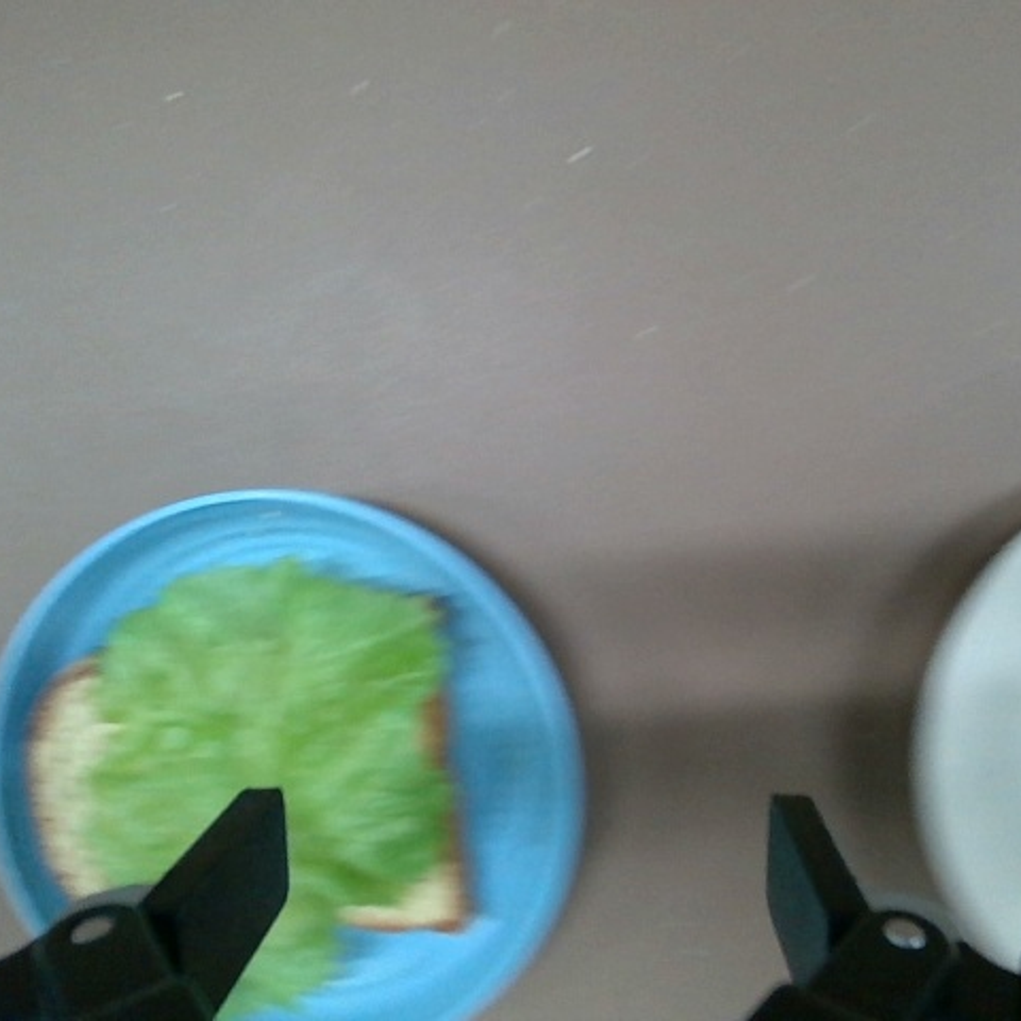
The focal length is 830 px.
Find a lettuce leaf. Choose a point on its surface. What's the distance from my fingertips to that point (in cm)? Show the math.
Where the fingertips would meet: pixel (536, 813), depth ≈ 16.4 cm
Lettuce leaf: pixel (279, 675), depth ≈ 25.1 cm
Ahead = object depth - fingertip depth = 25.1 - 16.4 = 8.7 cm
Right of the fingertips ≈ -8.4 cm
Down from the fingertips ≈ -1.0 cm
Distance = √(ahead² + right² + down²) = √(8.7² + (-8.4)² + (-1.0)²) = 12.1 cm
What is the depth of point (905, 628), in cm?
27.1
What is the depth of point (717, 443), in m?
0.272
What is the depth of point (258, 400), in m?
0.282
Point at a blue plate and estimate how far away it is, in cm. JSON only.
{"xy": [515, 743], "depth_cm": 26.6}
